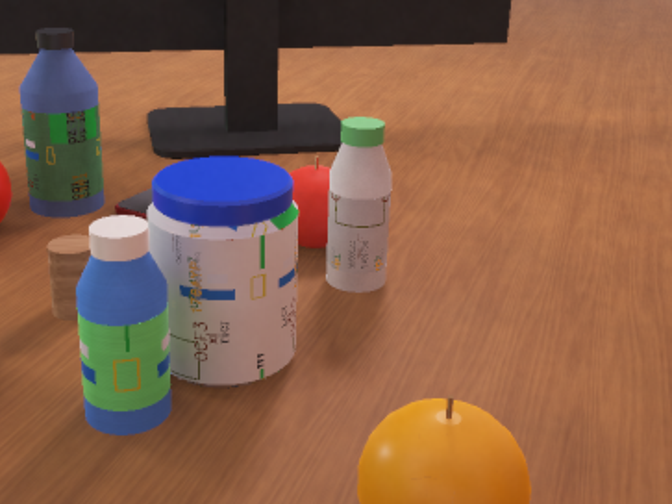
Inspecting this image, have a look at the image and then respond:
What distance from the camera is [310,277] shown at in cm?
65.4

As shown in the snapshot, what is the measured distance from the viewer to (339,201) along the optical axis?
611 mm

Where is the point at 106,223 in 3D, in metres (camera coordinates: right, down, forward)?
(-0.119, -0.015, 0.450)

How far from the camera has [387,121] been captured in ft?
3.436

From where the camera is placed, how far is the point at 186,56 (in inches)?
53.21

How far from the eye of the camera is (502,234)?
74.2 centimetres

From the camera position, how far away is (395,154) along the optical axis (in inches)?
36.60

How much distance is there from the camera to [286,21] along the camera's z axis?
94.1 centimetres

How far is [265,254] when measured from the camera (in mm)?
485

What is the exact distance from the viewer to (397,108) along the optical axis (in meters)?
1.103
